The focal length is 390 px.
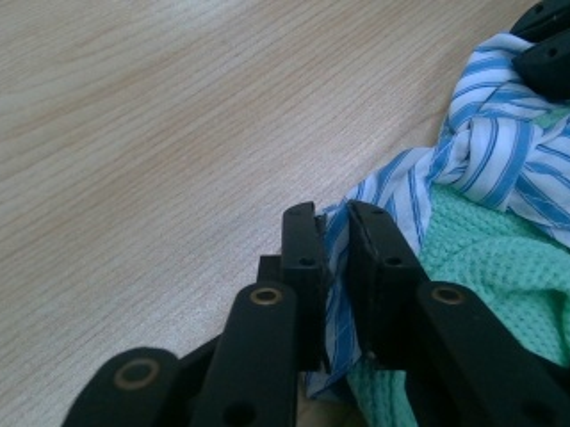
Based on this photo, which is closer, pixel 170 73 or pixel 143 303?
pixel 143 303

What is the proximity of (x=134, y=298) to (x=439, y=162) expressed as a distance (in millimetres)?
89

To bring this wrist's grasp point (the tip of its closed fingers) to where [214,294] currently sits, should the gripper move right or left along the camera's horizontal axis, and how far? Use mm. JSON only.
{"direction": "left", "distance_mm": 31}

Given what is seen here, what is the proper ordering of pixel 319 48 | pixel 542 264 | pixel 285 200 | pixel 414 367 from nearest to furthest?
pixel 414 367 → pixel 542 264 → pixel 285 200 → pixel 319 48

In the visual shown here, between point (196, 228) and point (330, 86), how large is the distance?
0.07m

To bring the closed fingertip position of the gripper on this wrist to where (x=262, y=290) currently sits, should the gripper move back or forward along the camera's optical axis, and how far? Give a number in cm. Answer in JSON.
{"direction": "back", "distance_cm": 4.3}

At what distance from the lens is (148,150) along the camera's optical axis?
121mm

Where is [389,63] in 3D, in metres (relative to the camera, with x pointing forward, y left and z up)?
(0.139, -0.038, 0.054)

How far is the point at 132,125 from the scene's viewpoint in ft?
0.41

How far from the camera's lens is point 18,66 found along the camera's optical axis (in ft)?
0.42

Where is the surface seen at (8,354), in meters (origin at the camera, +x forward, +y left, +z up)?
(0.099, 0.071, -0.036)

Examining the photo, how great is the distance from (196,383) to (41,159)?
0.09 metres

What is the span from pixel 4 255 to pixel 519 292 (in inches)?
5.34

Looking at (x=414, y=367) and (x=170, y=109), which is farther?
(x=170, y=109)

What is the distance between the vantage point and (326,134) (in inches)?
5.01

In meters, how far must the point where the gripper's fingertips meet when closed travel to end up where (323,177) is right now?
0.02

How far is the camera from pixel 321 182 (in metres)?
0.12

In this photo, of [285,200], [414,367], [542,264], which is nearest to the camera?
[414,367]

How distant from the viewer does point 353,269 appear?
0.09 metres

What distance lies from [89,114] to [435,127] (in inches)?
4.49

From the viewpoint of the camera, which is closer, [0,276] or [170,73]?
[0,276]

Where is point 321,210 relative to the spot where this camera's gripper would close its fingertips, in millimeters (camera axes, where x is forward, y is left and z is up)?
(1, 1, 8)

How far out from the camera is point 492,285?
0.301 feet

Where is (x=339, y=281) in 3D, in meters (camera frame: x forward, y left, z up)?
(0.091, -0.013, -0.016)

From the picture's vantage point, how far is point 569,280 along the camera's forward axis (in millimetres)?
89

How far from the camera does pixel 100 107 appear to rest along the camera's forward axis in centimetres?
12.5

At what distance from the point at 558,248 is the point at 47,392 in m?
0.13
